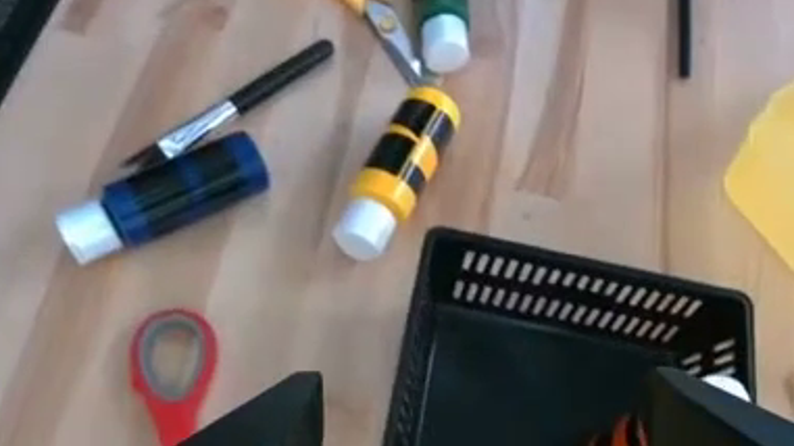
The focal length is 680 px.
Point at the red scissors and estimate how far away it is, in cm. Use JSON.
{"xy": [174, 399], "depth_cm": 30.9}
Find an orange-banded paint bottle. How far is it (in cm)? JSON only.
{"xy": [394, 178], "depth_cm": 33.8}
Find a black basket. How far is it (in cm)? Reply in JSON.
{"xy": [544, 328], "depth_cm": 34.8}
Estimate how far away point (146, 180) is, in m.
0.322
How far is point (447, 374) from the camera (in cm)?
33.3
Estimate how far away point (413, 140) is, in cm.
34.8
